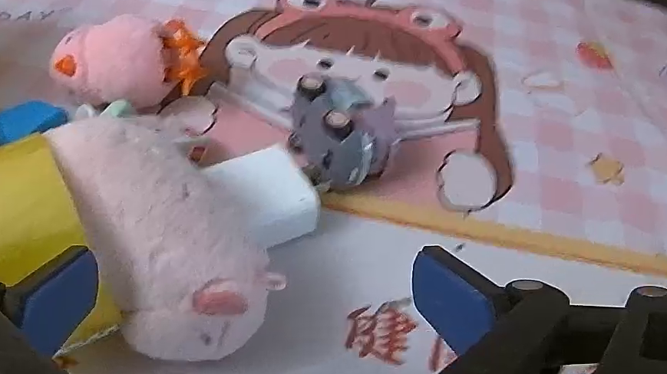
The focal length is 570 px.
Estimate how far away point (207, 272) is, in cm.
18.8
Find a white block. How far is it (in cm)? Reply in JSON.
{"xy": [265, 195], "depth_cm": 25.7}
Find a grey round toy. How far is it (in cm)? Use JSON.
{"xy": [341, 138], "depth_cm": 26.9}
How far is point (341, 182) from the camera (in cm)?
27.8
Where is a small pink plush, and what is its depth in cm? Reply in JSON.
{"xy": [111, 69], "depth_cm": 31.2}
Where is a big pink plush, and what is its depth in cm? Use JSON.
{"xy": [165, 230], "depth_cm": 18.8}
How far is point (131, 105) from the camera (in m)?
0.318
